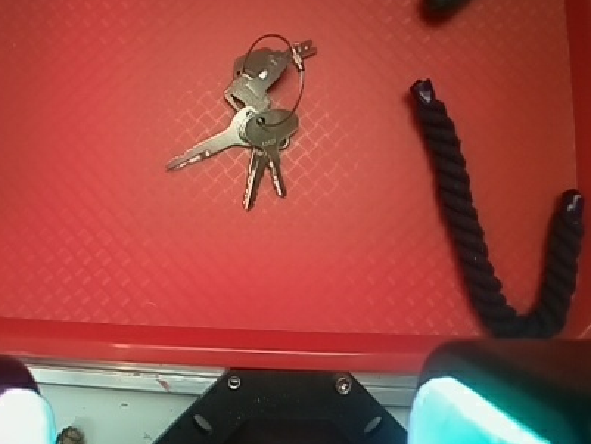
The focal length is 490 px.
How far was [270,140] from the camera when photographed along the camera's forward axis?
289 millimetres

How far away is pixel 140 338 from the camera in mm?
266

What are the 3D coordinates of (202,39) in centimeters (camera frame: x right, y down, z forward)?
(-5.5, -11.2, 29.0)

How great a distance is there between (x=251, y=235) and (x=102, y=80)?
0.130 metres

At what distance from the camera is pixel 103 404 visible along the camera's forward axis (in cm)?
26.9

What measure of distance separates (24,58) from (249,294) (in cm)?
20.0

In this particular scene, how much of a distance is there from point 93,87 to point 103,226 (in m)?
0.085

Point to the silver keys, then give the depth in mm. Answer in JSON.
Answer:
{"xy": [254, 123], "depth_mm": 288}

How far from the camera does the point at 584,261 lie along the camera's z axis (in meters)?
0.310

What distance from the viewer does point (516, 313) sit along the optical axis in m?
0.300

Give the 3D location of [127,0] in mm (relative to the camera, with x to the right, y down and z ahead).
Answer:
(-102, -138, 285)

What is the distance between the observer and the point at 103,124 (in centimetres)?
27.7

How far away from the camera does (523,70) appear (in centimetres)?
31.9

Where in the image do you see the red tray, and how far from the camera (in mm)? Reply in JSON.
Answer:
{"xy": [65, 250], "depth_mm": 269}

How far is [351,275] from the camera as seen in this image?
0.961ft

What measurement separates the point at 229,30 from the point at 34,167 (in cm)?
14.5
